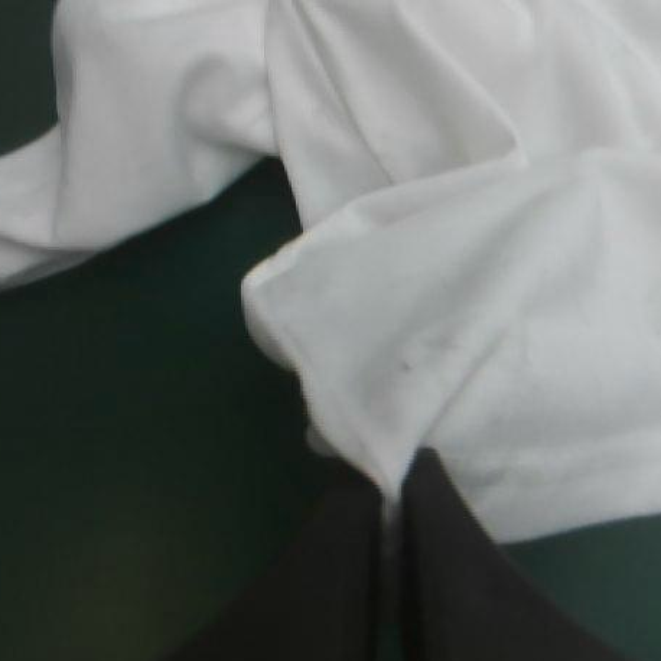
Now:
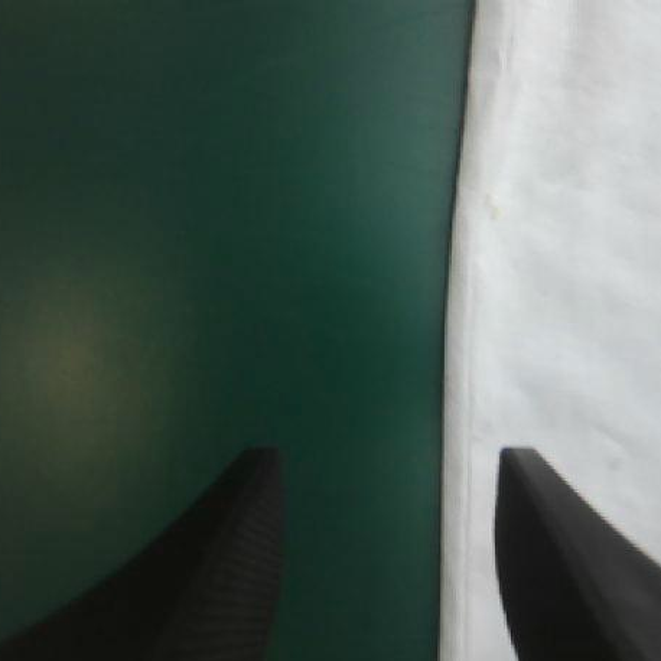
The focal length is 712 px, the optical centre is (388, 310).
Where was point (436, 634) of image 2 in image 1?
out of view
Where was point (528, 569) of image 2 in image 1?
on the gripper
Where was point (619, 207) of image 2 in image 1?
out of view
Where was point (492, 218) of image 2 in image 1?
out of view
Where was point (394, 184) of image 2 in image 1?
out of view
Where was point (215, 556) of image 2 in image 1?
on the gripper
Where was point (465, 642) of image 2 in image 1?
out of view
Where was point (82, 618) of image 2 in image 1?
on the gripper
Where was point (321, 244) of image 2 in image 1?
out of view
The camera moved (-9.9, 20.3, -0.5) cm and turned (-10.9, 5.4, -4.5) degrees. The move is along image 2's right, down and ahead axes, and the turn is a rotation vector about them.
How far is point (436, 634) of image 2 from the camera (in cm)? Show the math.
In image 1: out of view, so can't triangulate
Depth ~ 24.8 cm
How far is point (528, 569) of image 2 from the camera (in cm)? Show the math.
In image 1: it moves with the camera, so can't triangulate
Depth ~ 9.9 cm
